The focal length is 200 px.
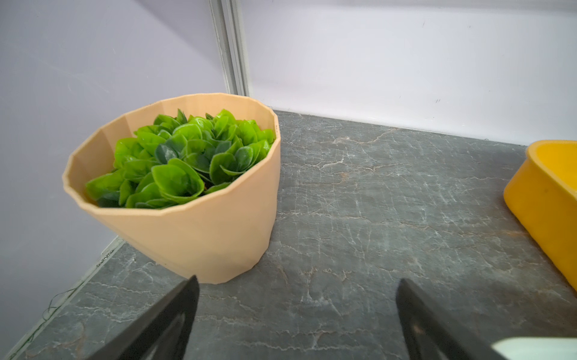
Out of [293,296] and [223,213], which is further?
[293,296]

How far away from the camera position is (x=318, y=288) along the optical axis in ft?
0.617

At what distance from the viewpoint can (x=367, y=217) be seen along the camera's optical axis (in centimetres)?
24.3

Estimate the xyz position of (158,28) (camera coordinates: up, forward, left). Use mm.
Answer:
(186, 270, 177)

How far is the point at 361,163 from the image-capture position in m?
0.311

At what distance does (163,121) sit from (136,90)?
0.151 metres

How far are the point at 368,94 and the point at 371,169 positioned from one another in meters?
0.166

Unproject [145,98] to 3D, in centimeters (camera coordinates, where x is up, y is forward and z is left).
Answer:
(9.7, 26.6, 19.1)

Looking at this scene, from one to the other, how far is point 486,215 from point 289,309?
9.97 inches

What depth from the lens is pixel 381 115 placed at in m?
0.405

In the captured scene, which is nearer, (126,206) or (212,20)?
(126,206)

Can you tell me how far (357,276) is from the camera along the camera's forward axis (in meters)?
0.195

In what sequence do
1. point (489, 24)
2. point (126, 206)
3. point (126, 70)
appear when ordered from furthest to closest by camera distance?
point (489, 24) > point (126, 70) > point (126, 206)

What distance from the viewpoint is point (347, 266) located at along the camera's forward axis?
0.202 metres

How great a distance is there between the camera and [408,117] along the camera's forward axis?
395 mm

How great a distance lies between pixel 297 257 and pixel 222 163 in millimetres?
133

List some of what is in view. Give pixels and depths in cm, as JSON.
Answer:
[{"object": "plant pot", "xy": [193, 218], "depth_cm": 10.5}]

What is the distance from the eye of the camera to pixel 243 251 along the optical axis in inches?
6.34
